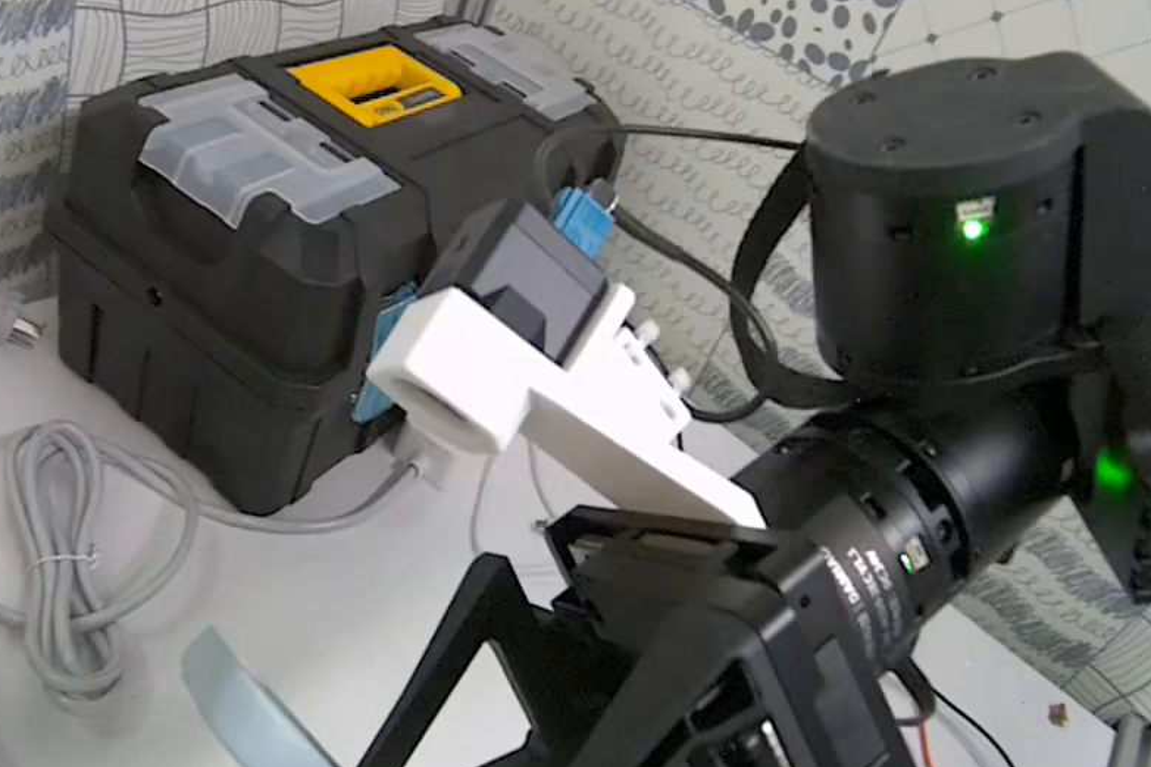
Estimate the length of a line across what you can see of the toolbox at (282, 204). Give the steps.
Physical span: about 34.6 cm
Endpoints: (129, 410), (416, 25)
Apparent span = sqrt((416 - 129)^2 + (410 - 25)^2) = 480 px
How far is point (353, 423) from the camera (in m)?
0.613
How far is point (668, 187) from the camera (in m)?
0.854
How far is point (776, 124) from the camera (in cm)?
77.8
